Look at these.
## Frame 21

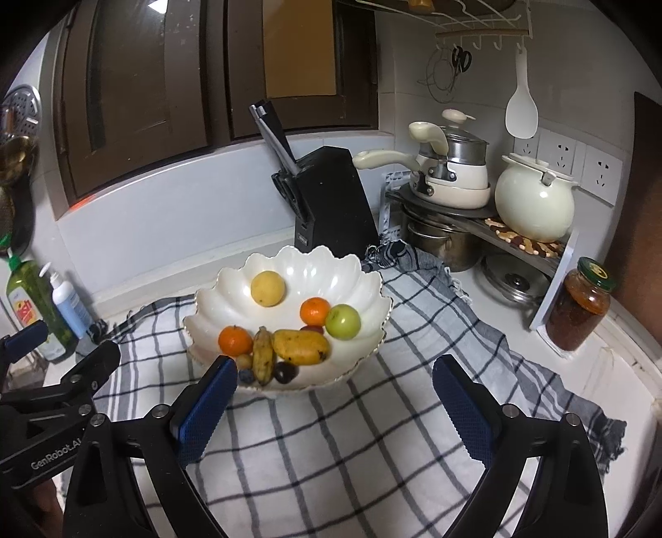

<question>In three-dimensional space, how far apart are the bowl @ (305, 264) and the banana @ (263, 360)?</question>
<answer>7.7in</answer>
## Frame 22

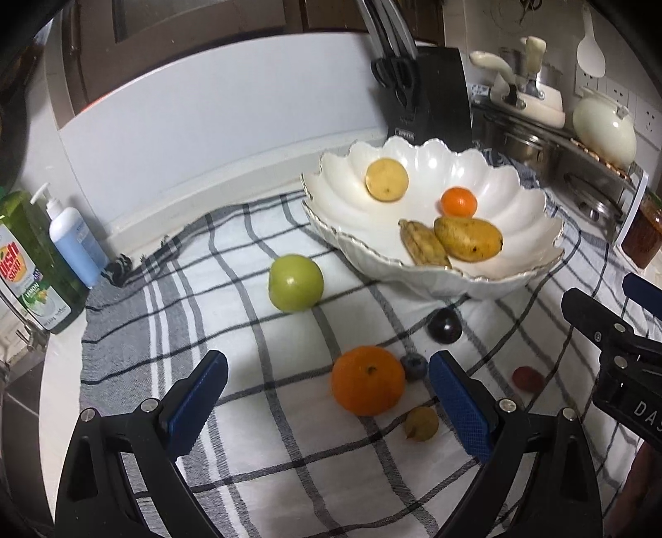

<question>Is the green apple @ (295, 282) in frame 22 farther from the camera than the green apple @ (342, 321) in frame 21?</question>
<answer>No</answer>
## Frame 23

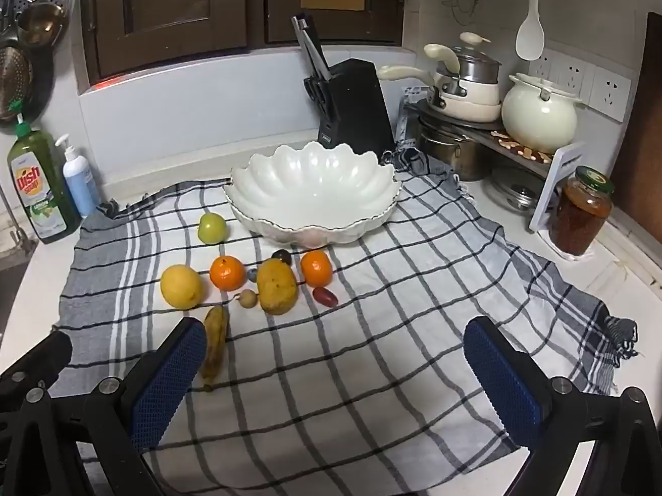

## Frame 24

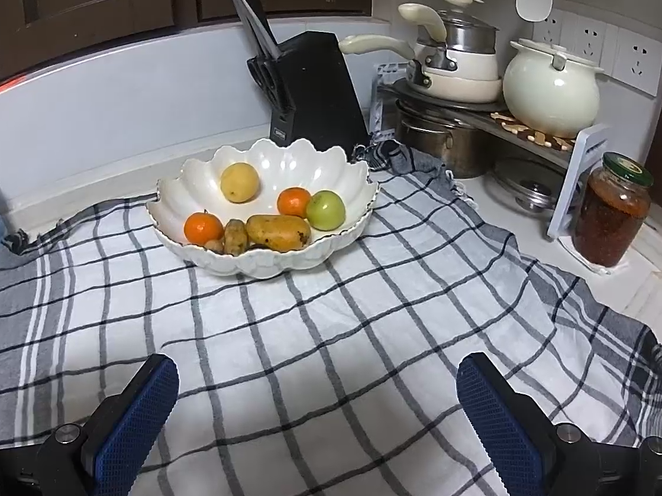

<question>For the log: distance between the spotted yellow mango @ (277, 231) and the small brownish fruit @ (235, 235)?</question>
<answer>1.9in</answer>
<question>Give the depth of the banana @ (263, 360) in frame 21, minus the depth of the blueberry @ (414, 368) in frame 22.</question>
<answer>5.4in</answer>
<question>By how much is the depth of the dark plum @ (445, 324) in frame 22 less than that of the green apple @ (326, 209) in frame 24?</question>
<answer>10.3in</answer>
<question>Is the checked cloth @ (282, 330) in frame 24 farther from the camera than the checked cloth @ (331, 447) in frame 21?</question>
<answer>Yes</answer>
